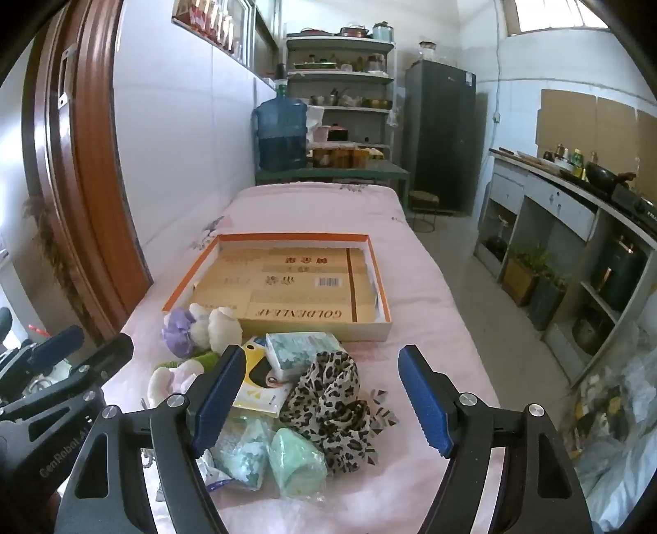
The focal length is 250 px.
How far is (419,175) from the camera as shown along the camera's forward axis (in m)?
2.055

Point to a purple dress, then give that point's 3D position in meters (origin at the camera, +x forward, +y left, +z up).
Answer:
(179,334), at (0.253, 0.166, -0.061)

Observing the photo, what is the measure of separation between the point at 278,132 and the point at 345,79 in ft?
4.571

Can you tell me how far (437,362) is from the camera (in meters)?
0.274

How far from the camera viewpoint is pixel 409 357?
0.097 meters

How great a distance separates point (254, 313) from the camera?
33.8cm

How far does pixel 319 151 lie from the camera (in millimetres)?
1214

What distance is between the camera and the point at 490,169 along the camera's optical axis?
1.853m

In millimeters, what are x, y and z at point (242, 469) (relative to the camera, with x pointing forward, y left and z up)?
(153, 65, -150)

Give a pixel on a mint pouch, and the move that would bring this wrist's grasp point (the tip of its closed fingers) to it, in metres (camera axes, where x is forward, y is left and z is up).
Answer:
[298,462], offset (0.017, 0.020, -0.093)

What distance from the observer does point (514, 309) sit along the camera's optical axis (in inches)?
43.62

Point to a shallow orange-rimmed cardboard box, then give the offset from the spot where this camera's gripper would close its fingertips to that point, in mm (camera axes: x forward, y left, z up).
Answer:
(378,329), offset (163, -63, -20)

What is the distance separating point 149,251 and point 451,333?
530 mm

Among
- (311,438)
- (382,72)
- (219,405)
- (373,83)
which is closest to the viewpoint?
(219,405)

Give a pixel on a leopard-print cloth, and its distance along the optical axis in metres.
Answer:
(333, 394), 0.183 metres

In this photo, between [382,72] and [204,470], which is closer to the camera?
[204,470]

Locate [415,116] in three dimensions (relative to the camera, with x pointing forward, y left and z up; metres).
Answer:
(1.802, -0.814, 1.467)

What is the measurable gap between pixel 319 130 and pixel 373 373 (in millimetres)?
1668

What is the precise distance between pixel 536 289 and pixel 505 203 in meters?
0.540

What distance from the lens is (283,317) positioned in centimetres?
33.5

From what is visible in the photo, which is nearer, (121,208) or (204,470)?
(204,470)
